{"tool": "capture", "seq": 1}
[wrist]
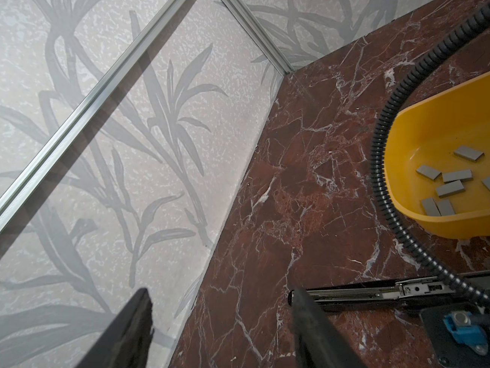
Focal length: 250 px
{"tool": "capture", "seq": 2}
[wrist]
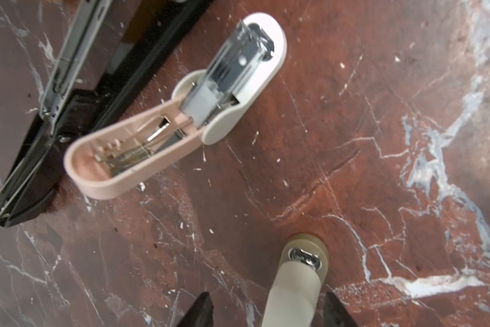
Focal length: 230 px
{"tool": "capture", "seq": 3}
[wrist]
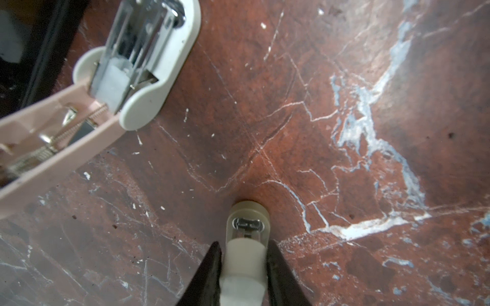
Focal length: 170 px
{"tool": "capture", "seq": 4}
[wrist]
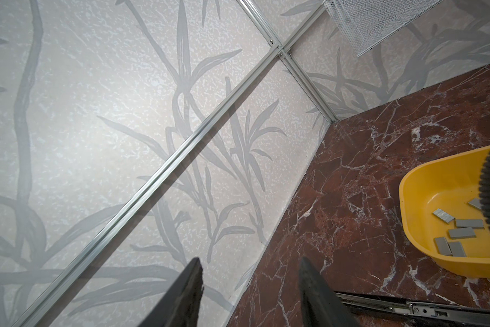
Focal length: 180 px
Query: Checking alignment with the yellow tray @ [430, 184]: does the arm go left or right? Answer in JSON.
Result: {"result": "right"}
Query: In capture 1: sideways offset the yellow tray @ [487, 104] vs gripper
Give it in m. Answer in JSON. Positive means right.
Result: {"right_m": 0.328}
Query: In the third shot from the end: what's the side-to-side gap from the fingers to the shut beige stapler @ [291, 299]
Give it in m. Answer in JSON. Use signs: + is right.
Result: {"right_m": 0.012}
